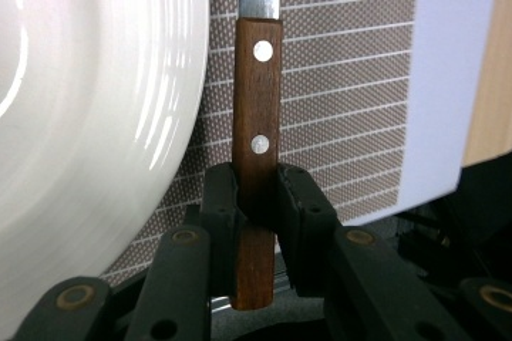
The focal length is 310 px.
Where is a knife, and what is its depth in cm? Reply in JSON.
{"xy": [258, 67], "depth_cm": 8.9}
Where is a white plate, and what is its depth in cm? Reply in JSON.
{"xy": [64, 78], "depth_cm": 9.6}
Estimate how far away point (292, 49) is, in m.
0.13
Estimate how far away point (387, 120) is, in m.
0.16
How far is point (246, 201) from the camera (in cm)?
9.6
